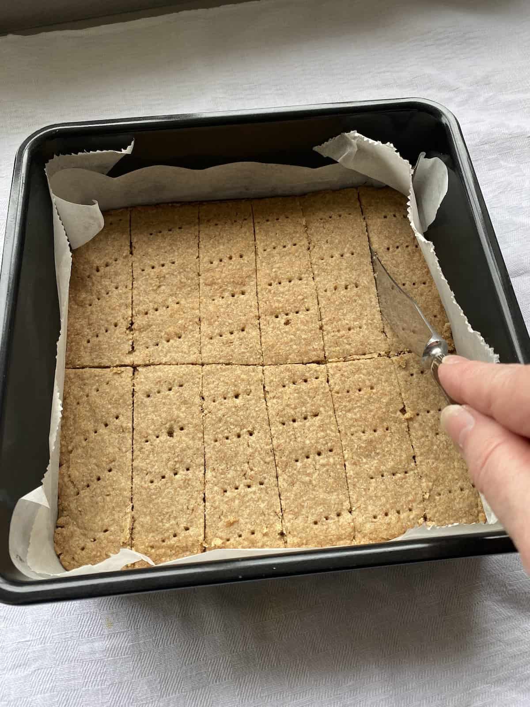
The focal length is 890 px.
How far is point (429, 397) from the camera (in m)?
0.441
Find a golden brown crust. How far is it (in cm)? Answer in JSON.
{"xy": [221, 382], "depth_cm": 44.7}
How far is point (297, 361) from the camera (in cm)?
45.3
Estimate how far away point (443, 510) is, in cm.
42.0
